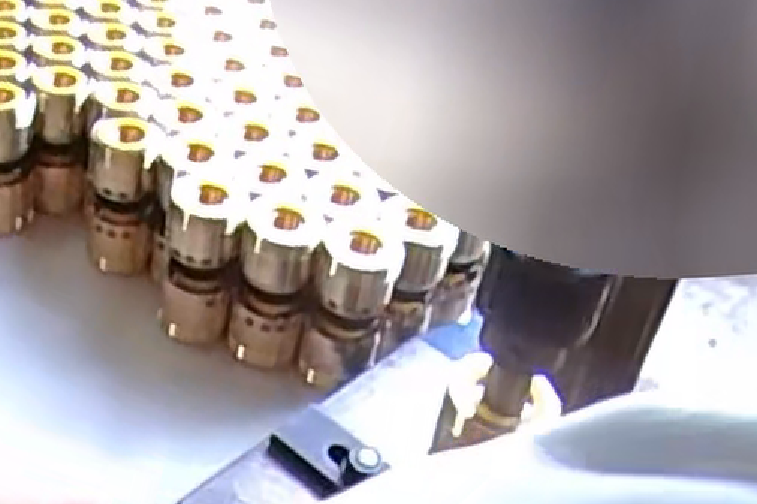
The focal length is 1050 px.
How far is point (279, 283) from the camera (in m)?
0.544
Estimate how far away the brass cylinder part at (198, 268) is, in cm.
57.4
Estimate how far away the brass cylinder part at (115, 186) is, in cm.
61.5
